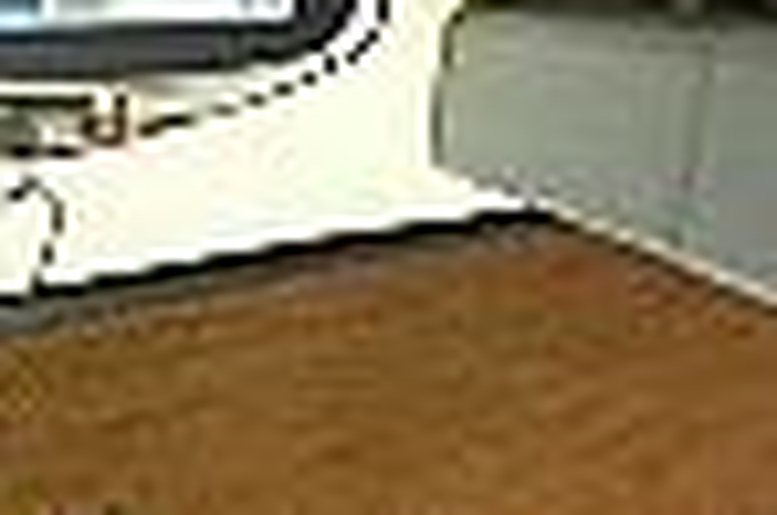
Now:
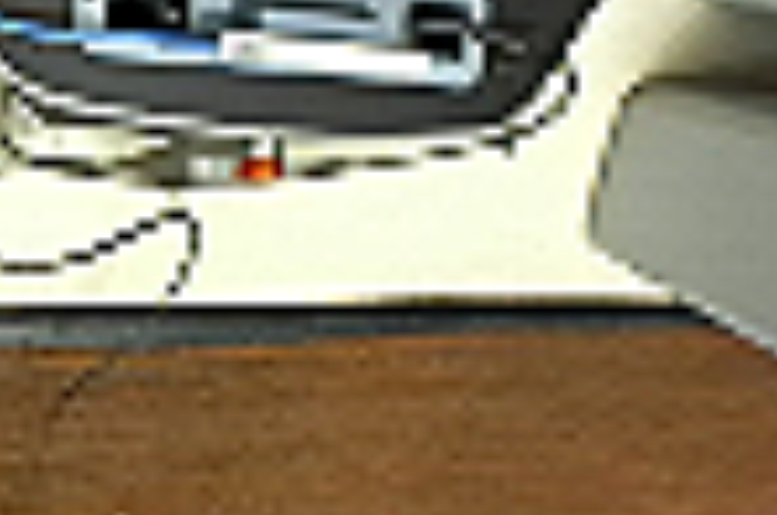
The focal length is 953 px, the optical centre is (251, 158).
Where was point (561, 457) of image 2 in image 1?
[441, 369]
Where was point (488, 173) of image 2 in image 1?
[323, 106]
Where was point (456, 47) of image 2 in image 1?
out of view
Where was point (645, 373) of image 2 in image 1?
[504, 279]
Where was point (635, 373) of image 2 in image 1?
[495, 280]
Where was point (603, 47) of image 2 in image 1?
out of view
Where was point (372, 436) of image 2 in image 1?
[263, 379]
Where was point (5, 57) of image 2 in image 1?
out of view
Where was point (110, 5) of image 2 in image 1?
out of view
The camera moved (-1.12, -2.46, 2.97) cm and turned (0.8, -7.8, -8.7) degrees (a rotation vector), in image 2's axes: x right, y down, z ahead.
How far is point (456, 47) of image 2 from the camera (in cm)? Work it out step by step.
In image 1: out of view, so can't triangulate
Depth by eye ≈ 50.7 cm
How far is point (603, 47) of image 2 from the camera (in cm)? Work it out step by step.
In image 1: out of view, so can't triangulate
Depth by eye ≈ 101.7 cm
